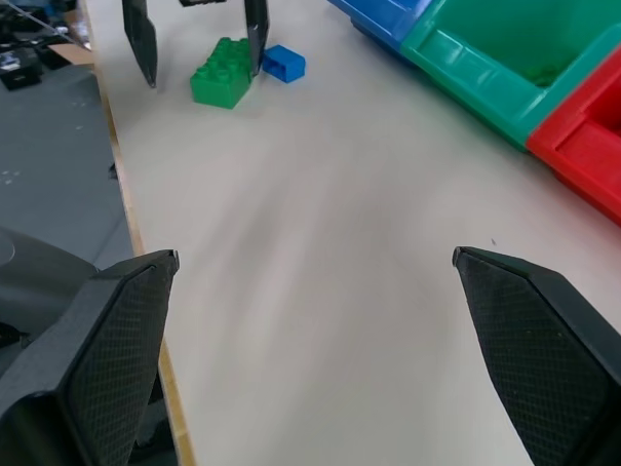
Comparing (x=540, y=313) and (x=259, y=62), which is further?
(x=259, y=62)

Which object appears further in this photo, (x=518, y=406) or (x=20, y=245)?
(x=20, y=245)

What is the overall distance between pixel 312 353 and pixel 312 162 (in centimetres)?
12.1

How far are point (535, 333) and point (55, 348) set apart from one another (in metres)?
0.08

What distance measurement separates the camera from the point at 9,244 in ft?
1.17

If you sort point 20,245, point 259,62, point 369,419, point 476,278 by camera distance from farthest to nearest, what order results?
point 20,245, point 259,62, point 369,419, point 476,278

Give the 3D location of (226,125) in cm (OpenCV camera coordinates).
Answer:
(-5.6, -7.2, 26.8)

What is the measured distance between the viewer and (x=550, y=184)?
0.758 ft

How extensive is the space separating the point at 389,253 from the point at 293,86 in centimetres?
16.3

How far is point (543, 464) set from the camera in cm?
6.9

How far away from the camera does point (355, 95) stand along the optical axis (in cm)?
29.1

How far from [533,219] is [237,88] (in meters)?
0.20

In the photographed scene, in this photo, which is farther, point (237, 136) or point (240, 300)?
point (237, 136)

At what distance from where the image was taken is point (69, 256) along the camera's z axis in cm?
40.9

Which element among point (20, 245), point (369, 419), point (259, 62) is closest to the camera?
point (369, 419)

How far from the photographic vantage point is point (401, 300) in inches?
7.17

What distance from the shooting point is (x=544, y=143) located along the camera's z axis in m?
0.21

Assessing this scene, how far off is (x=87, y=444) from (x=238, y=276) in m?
0.13

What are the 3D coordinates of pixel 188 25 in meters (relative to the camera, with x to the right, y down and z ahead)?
(-0.111, -0.189, 0.362)

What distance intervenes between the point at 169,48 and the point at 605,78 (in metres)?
0.31

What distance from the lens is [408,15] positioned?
0.914ft

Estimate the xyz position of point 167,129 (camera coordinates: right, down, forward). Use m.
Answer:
(-0.094, -0.068, 0.263)

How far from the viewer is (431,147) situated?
252 mm
